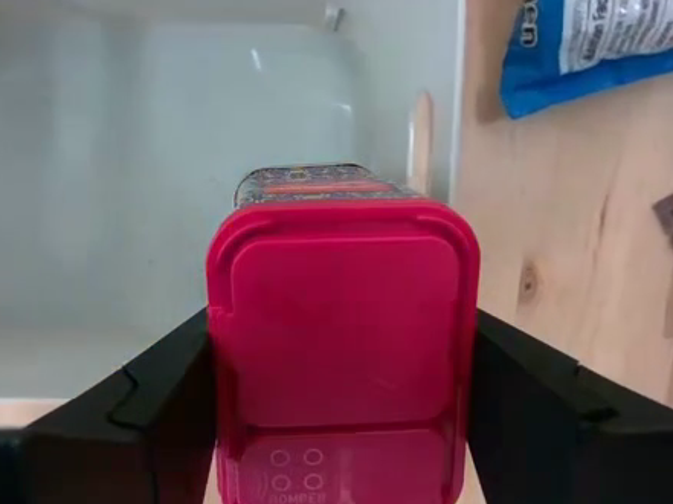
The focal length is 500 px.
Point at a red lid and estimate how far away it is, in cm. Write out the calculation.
Position in the image: (344, 326)
Endpoints: (209, 336), (473, 336)
Apparent size = 473 - 209 = 264 px
Physical size ≈ 4.5 cm
Distance from the camera = focal length · physical size / apparent size = 500 · 4.5 / 264 = 8.5 cm
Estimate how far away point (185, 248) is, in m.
0.203
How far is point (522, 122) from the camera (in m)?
0.199
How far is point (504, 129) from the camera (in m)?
0.199
